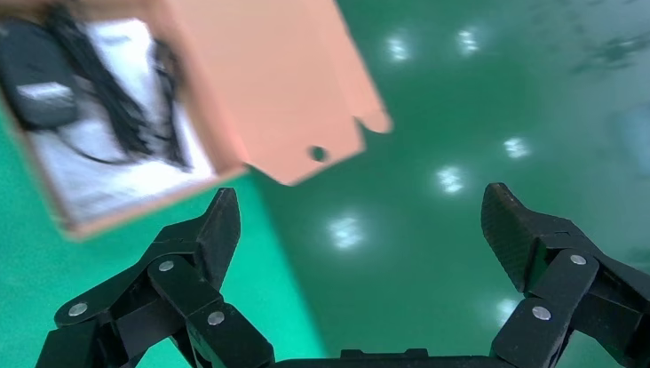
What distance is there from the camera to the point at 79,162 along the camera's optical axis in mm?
387

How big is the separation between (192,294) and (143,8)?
465mm

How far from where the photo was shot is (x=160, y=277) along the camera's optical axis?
97mm

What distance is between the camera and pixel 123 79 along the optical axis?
0.424m

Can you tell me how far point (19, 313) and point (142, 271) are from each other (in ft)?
1.085

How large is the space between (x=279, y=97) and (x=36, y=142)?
0.247 meters

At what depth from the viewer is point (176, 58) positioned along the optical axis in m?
0.448

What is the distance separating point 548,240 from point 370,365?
7.1 cm

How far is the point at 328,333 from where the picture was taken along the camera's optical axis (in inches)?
19.41

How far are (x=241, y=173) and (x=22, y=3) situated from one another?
0.862 ft

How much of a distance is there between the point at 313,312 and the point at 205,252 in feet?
1.327

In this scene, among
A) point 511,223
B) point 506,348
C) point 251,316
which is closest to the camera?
point 506,348

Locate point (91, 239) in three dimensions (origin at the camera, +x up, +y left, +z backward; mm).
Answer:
(-54, 226, -380)

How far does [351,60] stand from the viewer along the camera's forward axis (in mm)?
544

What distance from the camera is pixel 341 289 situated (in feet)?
1.705

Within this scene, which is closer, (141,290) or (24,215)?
(141,290)

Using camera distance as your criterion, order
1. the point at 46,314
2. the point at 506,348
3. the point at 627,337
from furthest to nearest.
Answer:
the point at 46,314
the point at 627,337
the point at 506,348

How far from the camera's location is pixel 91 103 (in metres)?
0.404

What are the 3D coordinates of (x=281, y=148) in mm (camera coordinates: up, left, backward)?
(42, 50, -452)

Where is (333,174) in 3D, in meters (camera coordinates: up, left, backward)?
(0.013, -0.013, -0.556)

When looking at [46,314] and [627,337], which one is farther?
[46,314]

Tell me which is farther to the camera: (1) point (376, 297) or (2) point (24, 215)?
(1) point (376, 297)

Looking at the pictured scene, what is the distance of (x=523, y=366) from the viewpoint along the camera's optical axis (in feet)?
0.221
